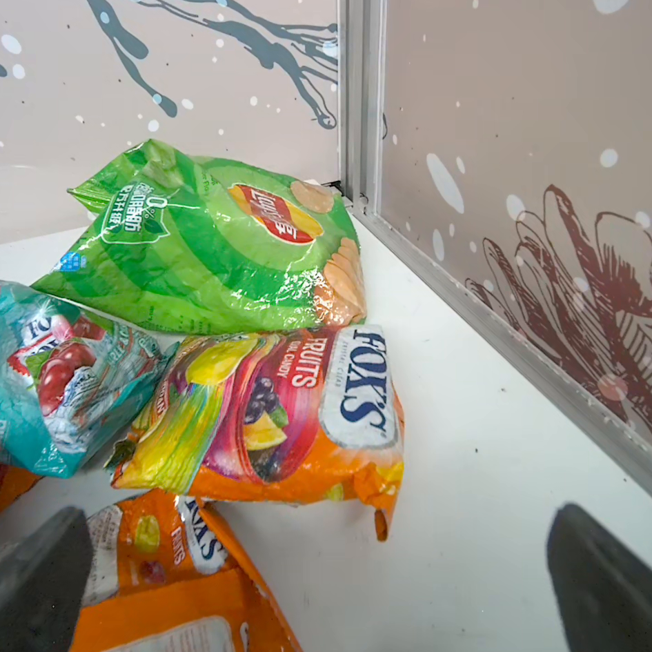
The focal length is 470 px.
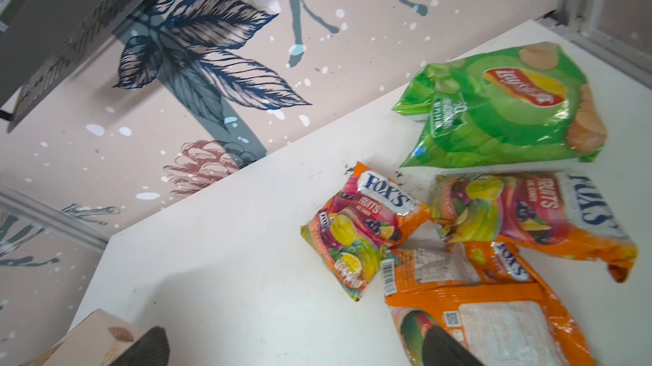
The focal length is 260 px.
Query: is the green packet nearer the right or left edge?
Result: right
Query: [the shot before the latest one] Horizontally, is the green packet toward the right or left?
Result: left
